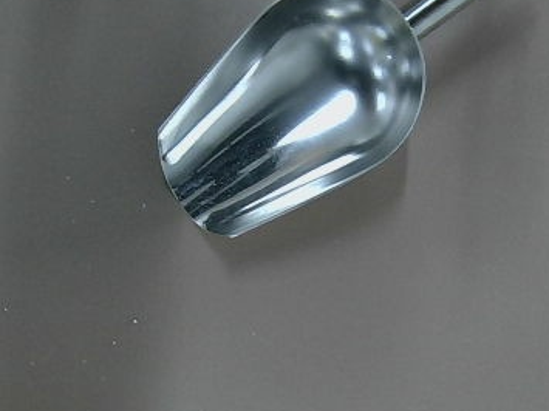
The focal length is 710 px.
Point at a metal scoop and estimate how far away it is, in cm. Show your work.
Location: (313, 98)
Edges: (281, 0), (413, 119)
Apparent size = √((413 - 281)² + (119 - 0)²) = 178 px
Real size ≈ 9.0 cm
Distance = focal length × real size / apparent size = 710 × 9.0 / 178 = 35.9 cm
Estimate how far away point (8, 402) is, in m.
0.388
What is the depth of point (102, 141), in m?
0.394
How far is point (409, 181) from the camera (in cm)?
39.9
